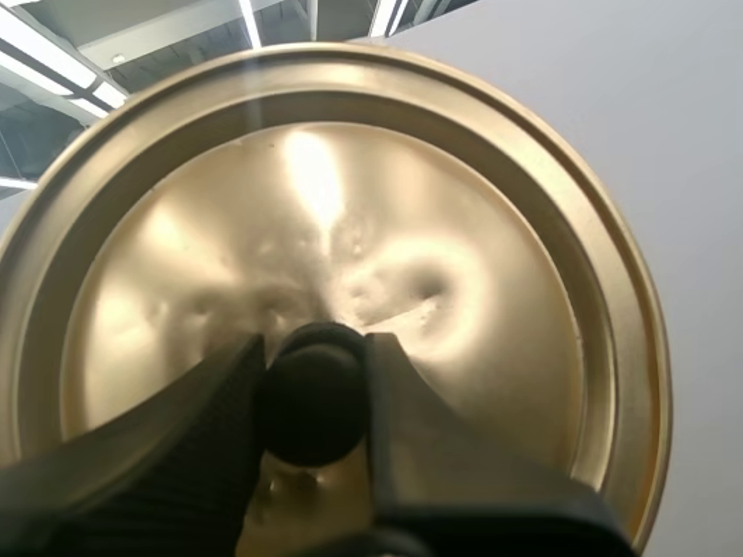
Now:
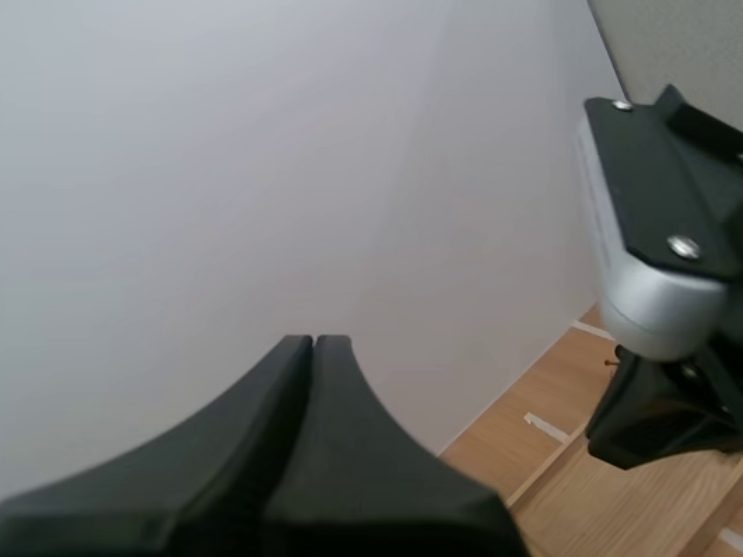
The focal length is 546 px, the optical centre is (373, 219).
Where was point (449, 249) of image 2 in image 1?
out of view
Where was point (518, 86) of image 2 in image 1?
out of view
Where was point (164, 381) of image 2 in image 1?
out of view
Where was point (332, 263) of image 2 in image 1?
out of view
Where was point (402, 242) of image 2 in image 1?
out of view
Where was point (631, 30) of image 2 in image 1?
out of view
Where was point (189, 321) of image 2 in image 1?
out of view
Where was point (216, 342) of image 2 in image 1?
out of view
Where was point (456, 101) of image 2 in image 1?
out of view
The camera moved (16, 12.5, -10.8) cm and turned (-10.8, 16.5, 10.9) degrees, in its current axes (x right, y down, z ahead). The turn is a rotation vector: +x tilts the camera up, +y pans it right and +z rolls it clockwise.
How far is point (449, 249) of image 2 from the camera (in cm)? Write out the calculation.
Same point in image 1: out of view, so can't triangulate
Estimated depth ≈ 71.9 cm
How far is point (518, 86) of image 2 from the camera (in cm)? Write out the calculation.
Same point in image 1: out of view, so can't triangulate
Estimated depth ≈ 76.0 cm
